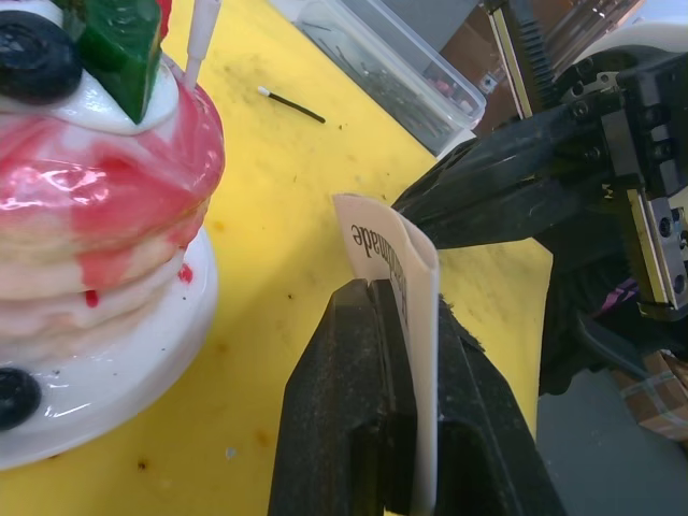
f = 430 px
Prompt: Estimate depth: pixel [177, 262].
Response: 0.124 metres

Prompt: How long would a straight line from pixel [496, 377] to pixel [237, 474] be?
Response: 0.095 metres

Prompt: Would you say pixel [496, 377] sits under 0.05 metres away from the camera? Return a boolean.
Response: false

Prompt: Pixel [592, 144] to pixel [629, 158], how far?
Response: 0.010 metres

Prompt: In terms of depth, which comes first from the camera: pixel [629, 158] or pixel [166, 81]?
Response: pixel [166, 81]

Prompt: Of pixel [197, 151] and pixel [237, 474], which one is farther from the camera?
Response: pixel [237, 474]

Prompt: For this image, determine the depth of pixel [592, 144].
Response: 0.122 metres

